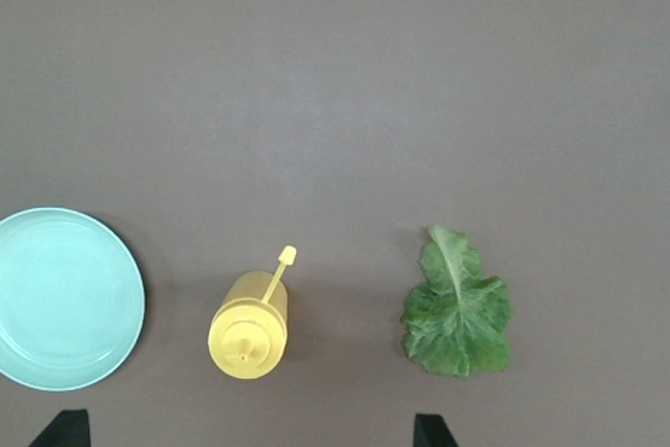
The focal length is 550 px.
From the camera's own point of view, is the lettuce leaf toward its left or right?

Right

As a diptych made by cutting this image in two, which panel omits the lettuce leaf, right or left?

Left

